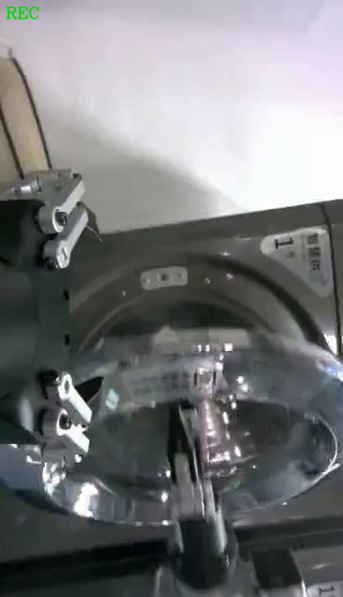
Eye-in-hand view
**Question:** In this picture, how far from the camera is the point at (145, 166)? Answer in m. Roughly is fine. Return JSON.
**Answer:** {"value_m": 1.4}

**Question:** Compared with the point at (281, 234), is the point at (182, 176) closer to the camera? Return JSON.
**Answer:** {"value": false}

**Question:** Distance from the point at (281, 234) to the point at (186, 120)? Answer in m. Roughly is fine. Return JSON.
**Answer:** {"value_m": 1.1}

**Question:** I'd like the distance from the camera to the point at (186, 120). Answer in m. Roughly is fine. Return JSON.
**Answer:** {"value_m": 1.3}

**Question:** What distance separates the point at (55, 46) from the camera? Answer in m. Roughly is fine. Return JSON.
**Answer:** {"value_m": 1.3}

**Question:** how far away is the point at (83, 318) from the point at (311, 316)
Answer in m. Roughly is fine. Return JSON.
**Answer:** {"value_m": 0.4}

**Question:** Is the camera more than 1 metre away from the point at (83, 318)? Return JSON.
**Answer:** {"value": false}

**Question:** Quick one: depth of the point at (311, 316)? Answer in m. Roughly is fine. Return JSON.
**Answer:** {"value_m": 0.6}

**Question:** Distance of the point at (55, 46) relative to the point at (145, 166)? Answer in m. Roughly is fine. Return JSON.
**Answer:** {"value_m": 0.6}

